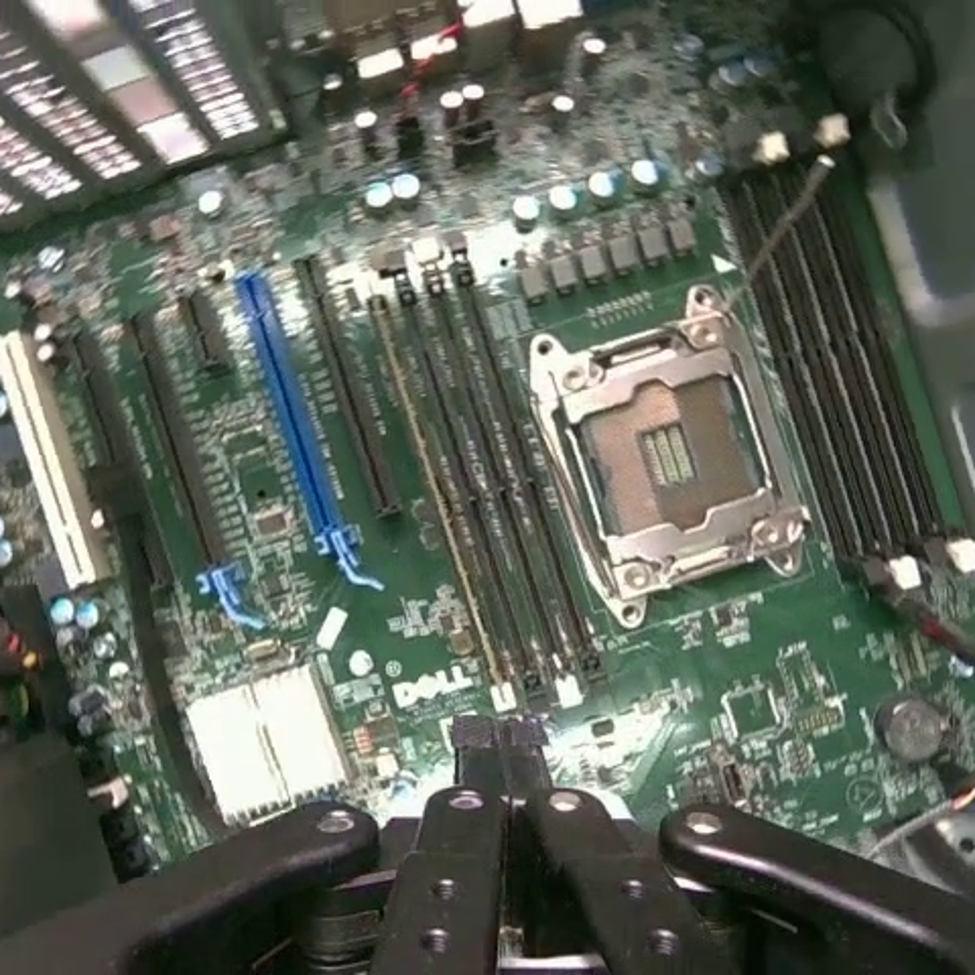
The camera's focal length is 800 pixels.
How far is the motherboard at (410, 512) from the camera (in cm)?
27.1
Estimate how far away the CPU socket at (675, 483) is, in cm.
26.9
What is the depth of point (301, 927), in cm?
9.4
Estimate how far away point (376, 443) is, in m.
0.27
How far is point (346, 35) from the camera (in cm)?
25.3
